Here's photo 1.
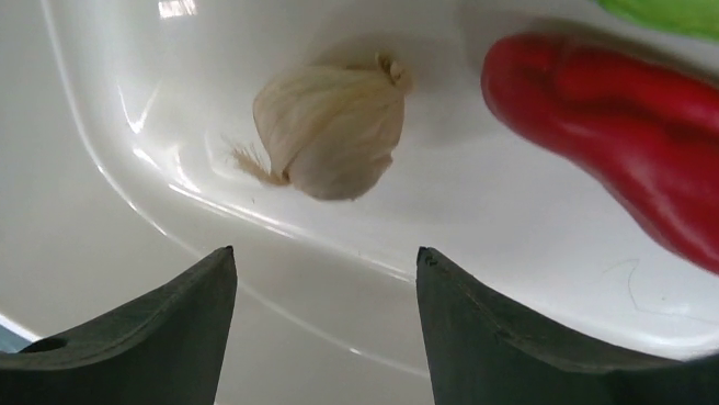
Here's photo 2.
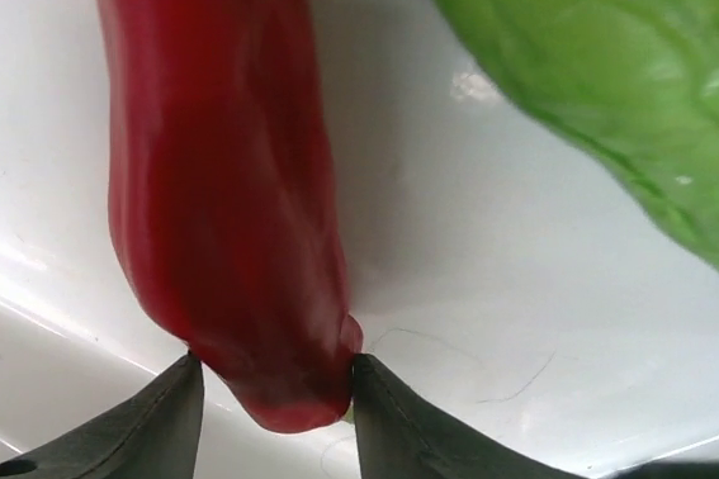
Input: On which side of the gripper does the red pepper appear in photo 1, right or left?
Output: Right.
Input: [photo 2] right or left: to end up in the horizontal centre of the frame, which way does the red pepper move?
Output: Right.
